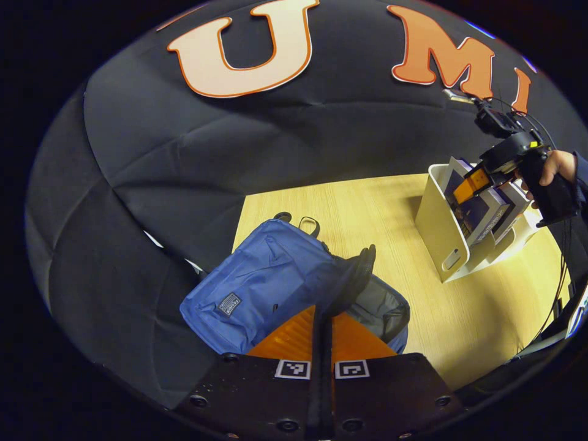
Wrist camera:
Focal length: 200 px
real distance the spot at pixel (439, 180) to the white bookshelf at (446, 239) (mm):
174
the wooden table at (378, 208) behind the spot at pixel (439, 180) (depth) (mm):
164
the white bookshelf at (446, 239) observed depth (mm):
328
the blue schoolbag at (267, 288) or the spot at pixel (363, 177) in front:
blue schoolbag at (267, 288)
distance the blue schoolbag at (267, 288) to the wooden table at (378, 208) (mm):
410
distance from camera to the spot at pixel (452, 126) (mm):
380
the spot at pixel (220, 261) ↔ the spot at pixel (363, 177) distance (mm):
734
